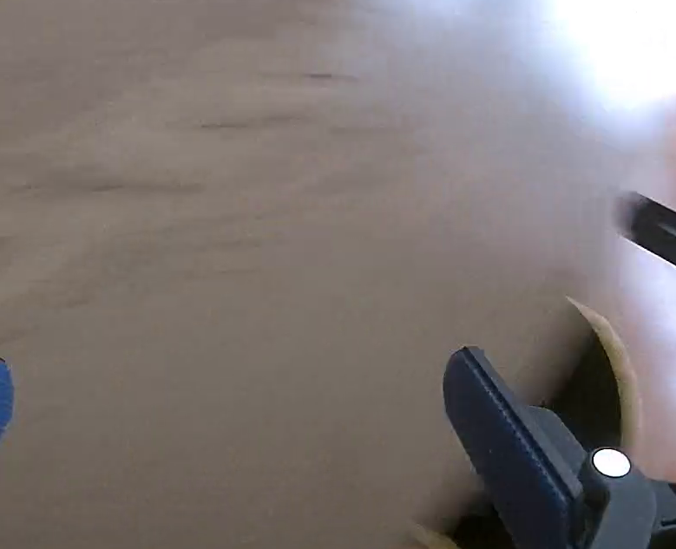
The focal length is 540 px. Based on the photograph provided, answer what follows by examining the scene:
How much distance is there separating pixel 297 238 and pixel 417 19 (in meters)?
0.139

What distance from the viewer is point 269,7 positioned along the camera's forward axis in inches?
8.23

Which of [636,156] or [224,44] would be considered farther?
[636,156]

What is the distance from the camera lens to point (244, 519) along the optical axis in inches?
5.00

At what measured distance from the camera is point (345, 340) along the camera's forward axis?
156 mm

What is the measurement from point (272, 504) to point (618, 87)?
0.279 meters

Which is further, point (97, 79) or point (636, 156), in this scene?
point (636, 156)

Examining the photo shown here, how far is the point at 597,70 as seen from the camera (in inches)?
10.55

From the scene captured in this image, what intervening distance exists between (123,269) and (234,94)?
7.9 centimetres

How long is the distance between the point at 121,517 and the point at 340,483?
5.8 cm

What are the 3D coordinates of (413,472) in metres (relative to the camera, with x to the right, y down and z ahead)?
(0.023, 0.056, 0.145)

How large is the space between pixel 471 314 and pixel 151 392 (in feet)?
0.335

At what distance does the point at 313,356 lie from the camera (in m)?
0.151

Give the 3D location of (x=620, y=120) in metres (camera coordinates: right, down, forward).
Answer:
(0.157, -0.075, 0.253)

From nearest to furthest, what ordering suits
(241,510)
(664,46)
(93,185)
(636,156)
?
(241,510), (93,185), (636,156), (664,46)

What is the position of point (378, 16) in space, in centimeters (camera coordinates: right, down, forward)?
(2.3, -11.7, 22.7)

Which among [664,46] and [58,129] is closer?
[58,129]

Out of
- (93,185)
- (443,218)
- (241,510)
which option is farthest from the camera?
(443,218)

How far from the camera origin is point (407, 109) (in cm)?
20.4

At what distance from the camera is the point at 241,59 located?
7.51 inches

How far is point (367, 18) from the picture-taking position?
0.733 ft

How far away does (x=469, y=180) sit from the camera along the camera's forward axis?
0.647 ft

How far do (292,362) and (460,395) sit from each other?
0.056 m
